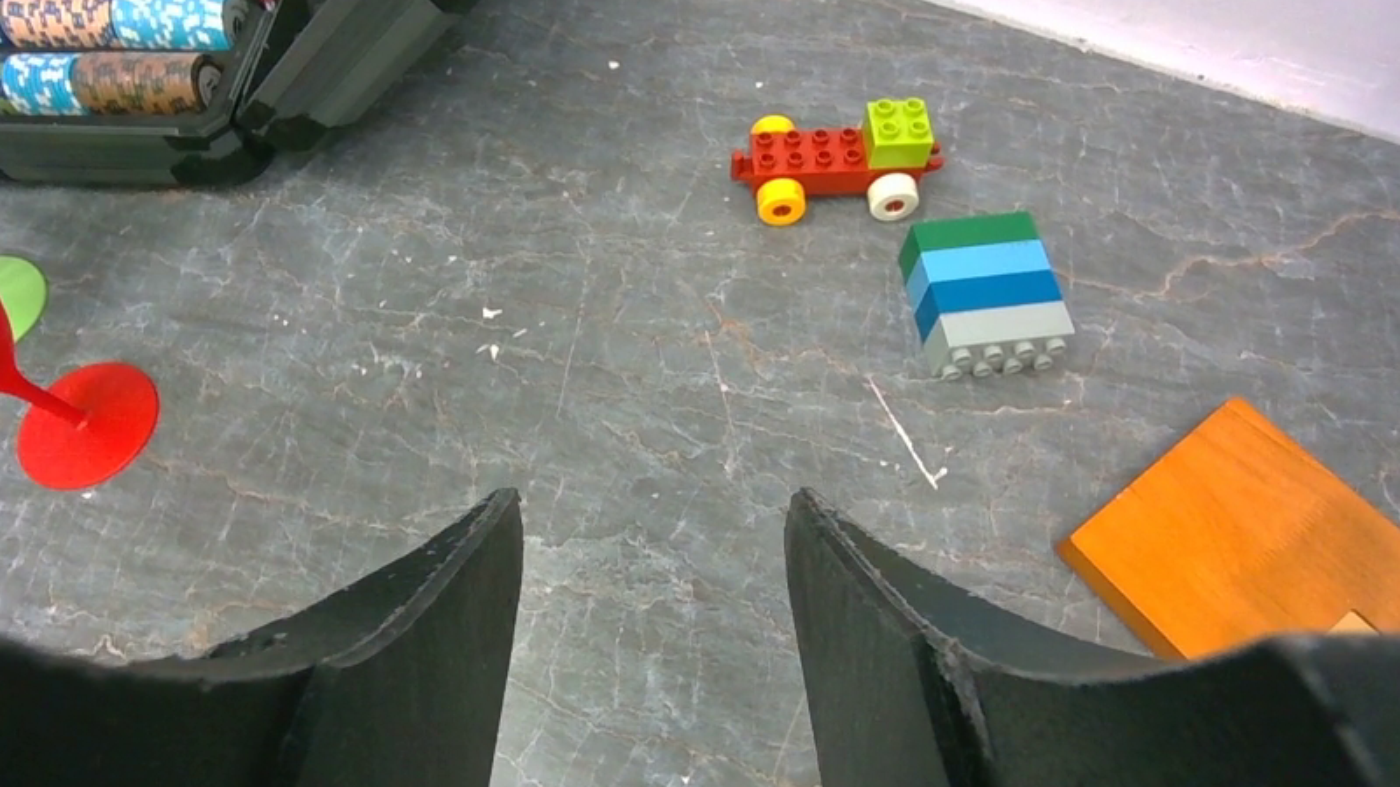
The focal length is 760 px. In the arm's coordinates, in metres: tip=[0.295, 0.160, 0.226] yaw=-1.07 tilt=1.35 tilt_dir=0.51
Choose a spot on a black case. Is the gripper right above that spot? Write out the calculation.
Black case: at (322, 55)
Spot straight below the gripper: (676, 664)
Error right in the image ≈ -0.169 m
Error up in the image ≈ 0.269 m
Image right, in the arm's axes = (cos(yaw), sin(yaw)) = (cos(-1.07), sin(-1.07)) = (0.480, -0.877)
Image up, in the arm's axes = (-sin(yaw), cos(yaw)) = (0.877, 0.480)
Move = error right * image right + error up * image up = -0.169 * (0.480, -0.877) + 0.269 * (0.877, 0.480) = (0.155, 0.277) m
Target = tip + move = (0.295, 0.160) + (0.155, 0.277) = (0.450, 0.437) m
Distance to move = sqrt(0.155^2 + 0.277^2) = 0.317 m
Lined up (within 0.02 m)? 0.317 >= 0.02, so no
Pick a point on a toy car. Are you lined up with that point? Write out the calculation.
Toy car: at (874, 160)
Spot straight below the gripper: (676, 664)
Error right in the image ≈ 0.111 m
Error up in the image ≈ 0.261 m
Image right, in the arm's axes = (cos(yaw), sin(yaw)) = (cos(-1.07), sin(-1.07)) = (0.480, -0.877)
Image up, in the arm's axes = (-sin(yaw), cos(yaw)) = (0.877, 0.480)
Move = error right * image right + error up * image up = 0.111 * (0.480, -0.877) + 0.261 * (0.877, 0.480) = (0.282, 0.028) m
Target = tip + move = (0.295, 0.160) + (0.282, 0.028) = (0.577, 0.188) m
Distance to move = sqrt(0.282^2 + 0.028^2) = 0.283 m
Lined up (within 0.02 m)? 0.283 >= 0.02, so no
